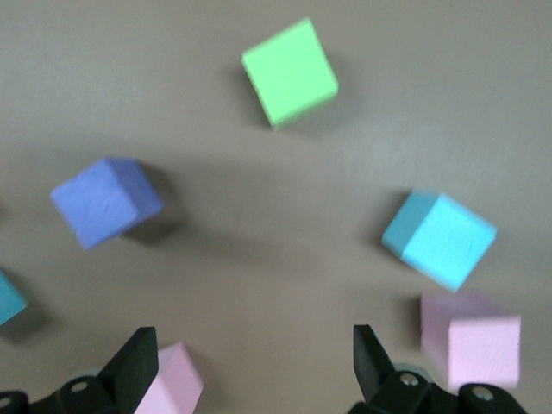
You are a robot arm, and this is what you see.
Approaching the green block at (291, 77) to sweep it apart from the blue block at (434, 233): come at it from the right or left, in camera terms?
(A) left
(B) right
B
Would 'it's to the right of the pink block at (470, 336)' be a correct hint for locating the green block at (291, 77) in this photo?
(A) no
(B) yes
A
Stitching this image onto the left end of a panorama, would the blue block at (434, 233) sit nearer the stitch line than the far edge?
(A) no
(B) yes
B
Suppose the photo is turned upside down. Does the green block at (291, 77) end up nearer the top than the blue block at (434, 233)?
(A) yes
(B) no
B
